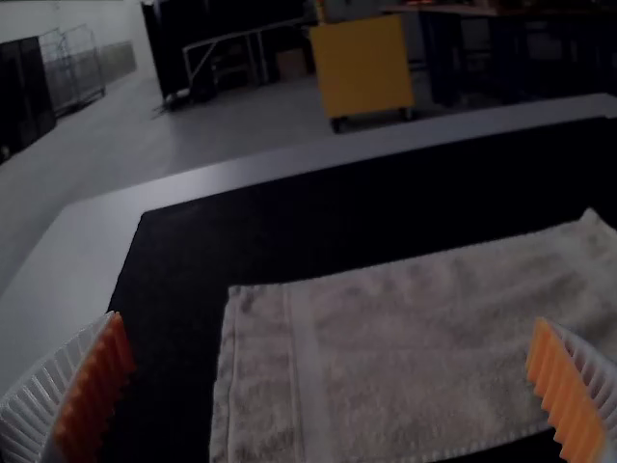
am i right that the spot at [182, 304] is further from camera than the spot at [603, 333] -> yes
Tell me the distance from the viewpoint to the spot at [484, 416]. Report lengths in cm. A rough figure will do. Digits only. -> 34
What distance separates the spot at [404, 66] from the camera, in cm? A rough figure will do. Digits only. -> 375
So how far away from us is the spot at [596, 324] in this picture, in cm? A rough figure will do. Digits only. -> 40
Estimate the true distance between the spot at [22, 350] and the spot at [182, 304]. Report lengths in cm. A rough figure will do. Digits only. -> 22
